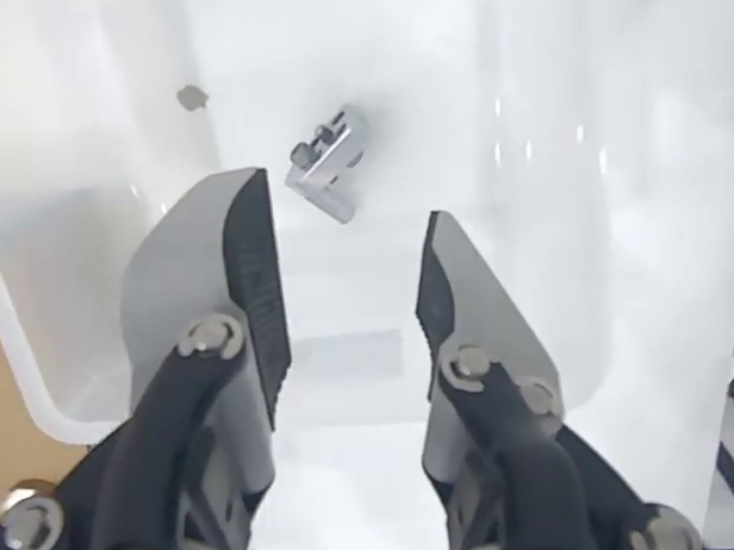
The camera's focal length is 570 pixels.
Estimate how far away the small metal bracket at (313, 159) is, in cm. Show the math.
Physical size ≈ 2.8 cm
Edge pixels: (291, 156), (355, 166)
Size in pixels = √((355 − 291)² + (166 − 156)²) = 65 px
Distance = focal length × physical size / size in pixels = 570 × 2.8 / 65 = 24.6 cm
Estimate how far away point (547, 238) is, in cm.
25.9
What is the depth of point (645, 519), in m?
0.073
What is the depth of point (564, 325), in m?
0.274
